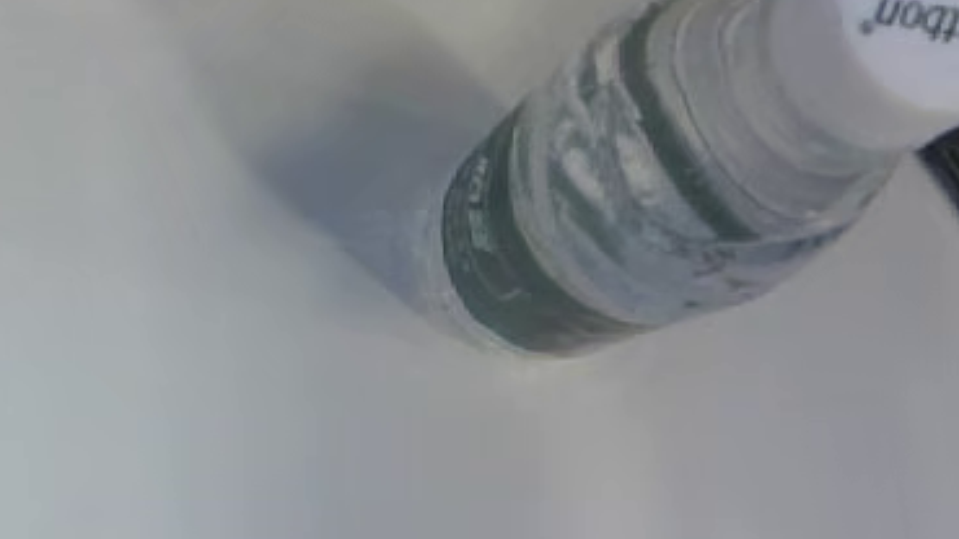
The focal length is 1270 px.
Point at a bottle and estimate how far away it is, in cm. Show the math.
Pixel: (732, 123)
Edges: (634, 12), (822, 247)
Size in pixels = √((822 - 634)² + (247 - 12)²) = 301 px
Real size ≈ 5.0 cm
Distance = focal length × real size / size in pixels = 1270 × 5.0 / 301 = 21.1 cm
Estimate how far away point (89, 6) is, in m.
0.324
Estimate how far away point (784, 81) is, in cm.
18.1
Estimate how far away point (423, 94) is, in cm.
33.6
